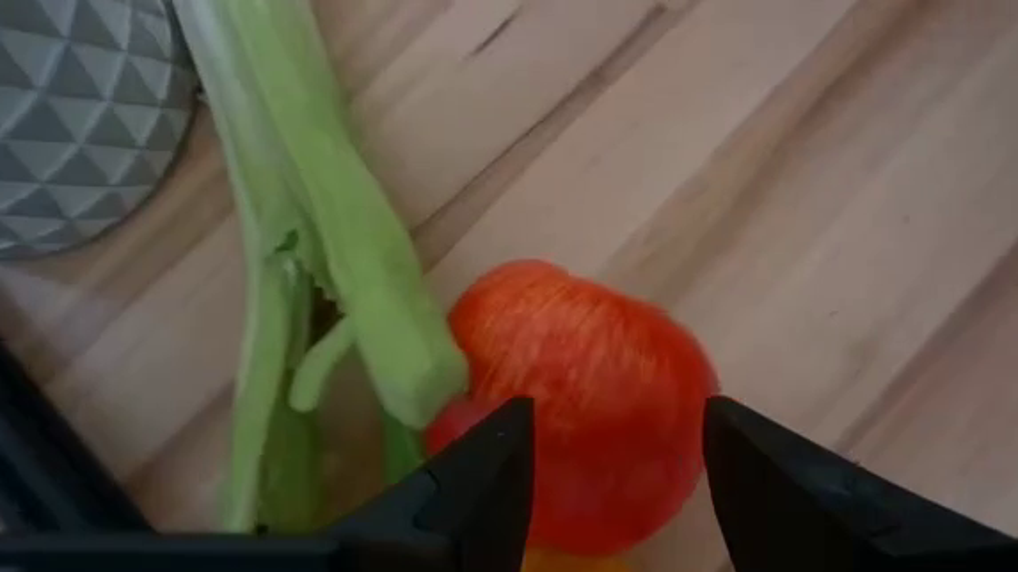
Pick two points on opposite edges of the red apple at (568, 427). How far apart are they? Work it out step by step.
True span ≈ 6.2 cm
Opposite edges: (546, 547), (596, 284)
Span in pixels = √((596 − 546)² + (547 − 284)²) = 268 px
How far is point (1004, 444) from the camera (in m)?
0.176
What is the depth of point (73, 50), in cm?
16.9
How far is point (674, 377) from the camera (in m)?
0.129
